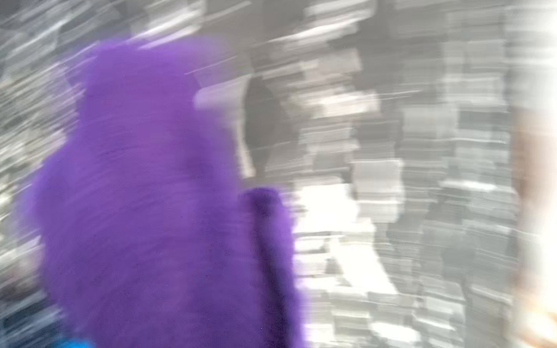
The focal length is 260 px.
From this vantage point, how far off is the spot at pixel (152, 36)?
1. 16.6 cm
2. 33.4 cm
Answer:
1
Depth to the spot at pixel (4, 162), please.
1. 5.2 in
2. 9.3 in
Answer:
1
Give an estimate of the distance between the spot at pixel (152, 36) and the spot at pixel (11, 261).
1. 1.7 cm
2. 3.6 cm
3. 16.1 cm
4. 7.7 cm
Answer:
3
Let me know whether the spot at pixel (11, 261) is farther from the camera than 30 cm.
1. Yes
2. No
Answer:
2
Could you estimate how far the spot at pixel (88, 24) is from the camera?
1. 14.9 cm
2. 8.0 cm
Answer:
1
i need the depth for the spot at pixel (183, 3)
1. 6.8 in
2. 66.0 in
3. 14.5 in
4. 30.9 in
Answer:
1
